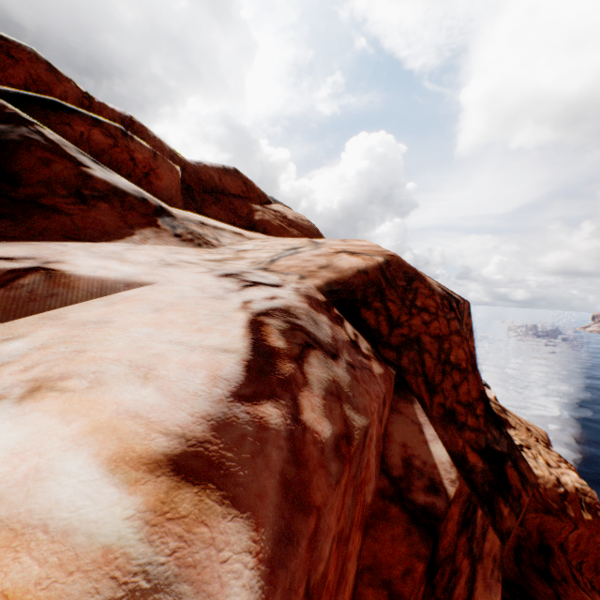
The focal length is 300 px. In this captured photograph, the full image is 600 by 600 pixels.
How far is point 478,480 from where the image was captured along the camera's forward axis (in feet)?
15.5

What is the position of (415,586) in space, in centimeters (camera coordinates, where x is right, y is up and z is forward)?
(107, -265, 278)

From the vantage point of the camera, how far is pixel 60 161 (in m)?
7.30

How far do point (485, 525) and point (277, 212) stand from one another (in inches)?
770

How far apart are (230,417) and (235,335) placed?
1190 mm

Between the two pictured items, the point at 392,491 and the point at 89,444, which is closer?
the point at 89,444

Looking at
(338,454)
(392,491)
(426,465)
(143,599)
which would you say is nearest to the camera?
(143,599)

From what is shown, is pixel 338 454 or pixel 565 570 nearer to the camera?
pixel 338 454

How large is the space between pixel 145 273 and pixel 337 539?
4.63 metres

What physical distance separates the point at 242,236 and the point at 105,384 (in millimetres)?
8279

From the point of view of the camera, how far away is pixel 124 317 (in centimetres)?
330

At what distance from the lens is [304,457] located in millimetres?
1981

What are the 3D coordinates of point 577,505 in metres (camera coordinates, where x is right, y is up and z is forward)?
(9.63, -7.13, 10.40)

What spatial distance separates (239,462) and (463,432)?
4811mm

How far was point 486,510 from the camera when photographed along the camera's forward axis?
176 inches

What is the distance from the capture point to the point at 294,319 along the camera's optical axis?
3865mm

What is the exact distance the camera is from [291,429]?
2.11 metres

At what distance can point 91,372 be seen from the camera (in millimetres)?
2244

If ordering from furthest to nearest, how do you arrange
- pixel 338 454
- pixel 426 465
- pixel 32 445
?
pixel 426 465, pixel 338 454, pixel 32 445

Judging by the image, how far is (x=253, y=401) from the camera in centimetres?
223

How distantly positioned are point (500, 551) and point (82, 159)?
39.0 ft

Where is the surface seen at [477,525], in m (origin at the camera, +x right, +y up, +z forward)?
(2.28, -2.89, 3.85)

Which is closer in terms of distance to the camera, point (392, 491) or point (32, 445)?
point (32, 445)
